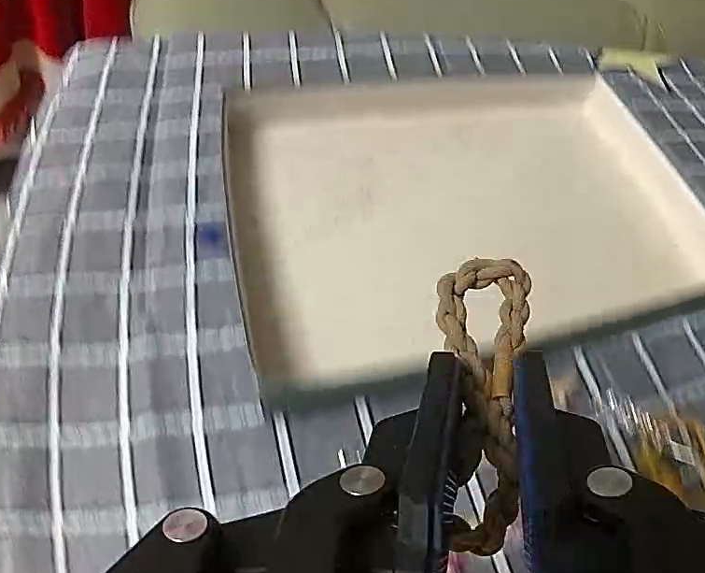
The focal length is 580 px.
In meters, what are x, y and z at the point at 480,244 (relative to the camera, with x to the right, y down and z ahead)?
(0.075, -0.024, 0.332)

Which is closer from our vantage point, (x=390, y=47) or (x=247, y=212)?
(x=247, y=212)

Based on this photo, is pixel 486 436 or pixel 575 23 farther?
pixel 575 23

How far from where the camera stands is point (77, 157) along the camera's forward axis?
358 mm

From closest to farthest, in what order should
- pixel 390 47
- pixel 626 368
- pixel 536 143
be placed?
pixel 626 368 → pixel 536 143 → pixel 390 47

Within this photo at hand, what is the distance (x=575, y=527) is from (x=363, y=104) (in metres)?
0.353

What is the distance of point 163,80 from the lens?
1.371 feet

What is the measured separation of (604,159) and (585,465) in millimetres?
367

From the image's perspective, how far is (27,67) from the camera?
760 millimetres

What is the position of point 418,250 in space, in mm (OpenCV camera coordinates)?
(38, -21, 328)

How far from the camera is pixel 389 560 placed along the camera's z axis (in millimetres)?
69

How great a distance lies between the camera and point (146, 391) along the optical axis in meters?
0.273

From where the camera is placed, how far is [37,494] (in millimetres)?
235

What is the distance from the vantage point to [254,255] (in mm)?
319

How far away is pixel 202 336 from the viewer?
0.960 feet

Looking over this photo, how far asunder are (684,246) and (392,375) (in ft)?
0.770

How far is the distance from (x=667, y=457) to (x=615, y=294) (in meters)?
0.105
